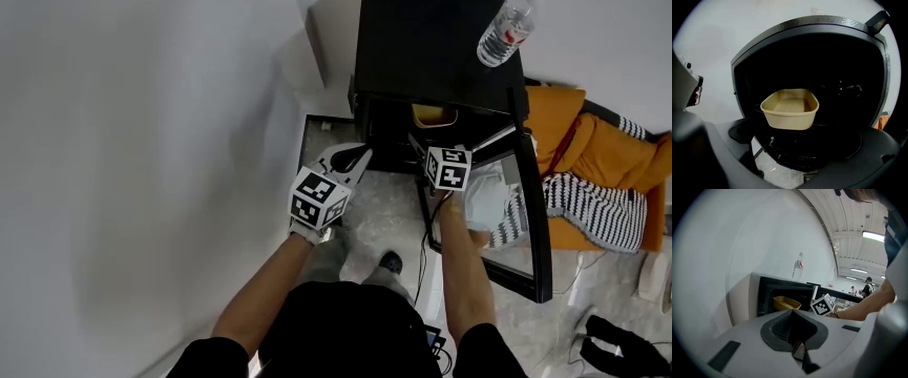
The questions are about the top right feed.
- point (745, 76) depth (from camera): 0.157 m
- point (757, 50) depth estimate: 0.073 m
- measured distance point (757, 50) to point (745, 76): 0.129 m
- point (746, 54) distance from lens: 0.082 m
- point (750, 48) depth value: 0.076 m
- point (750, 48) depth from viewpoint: 0.075 m
